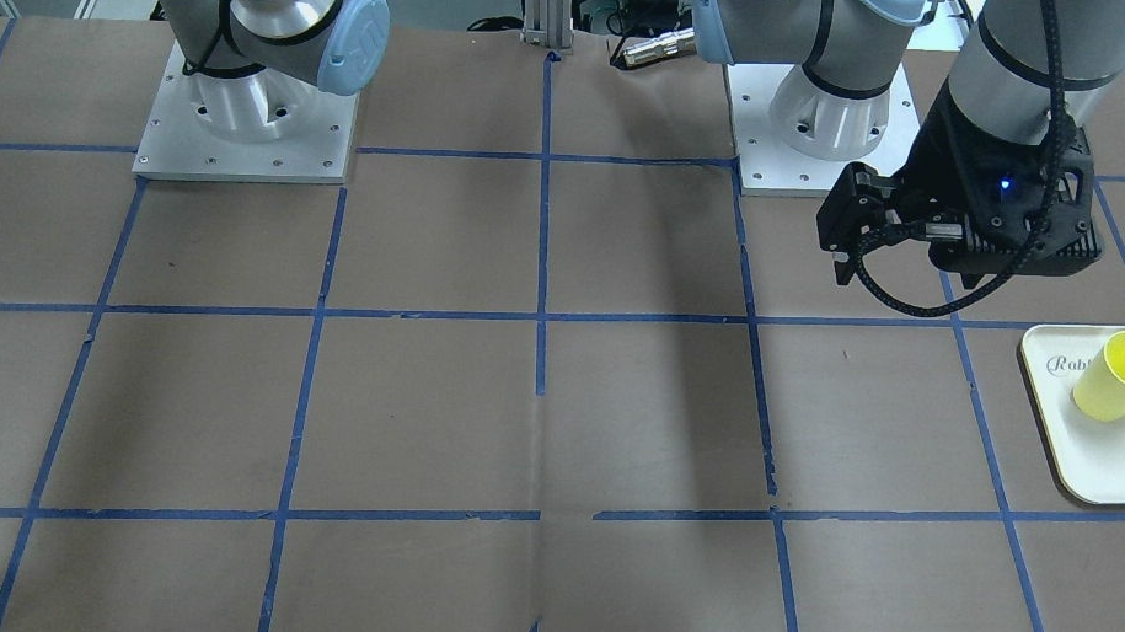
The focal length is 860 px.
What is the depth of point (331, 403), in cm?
90.5
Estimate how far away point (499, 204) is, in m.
1.044
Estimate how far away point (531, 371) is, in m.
0.936
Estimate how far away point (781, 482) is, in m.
0.881
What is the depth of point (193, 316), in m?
0.949
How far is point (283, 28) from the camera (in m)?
0.845
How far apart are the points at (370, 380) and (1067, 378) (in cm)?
77.1
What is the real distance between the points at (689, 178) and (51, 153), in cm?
79.1
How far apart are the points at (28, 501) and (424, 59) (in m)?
0.721
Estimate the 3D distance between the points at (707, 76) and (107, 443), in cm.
86.0
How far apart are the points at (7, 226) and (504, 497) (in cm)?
67.8
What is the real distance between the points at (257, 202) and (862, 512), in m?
0.784
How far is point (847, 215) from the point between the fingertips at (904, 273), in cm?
10.4
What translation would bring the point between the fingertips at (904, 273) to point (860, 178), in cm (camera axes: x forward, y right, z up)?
-9.4, -6.0, 4.5
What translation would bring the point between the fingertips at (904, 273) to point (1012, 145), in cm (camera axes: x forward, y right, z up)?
-15.4, 0.5, 4.9
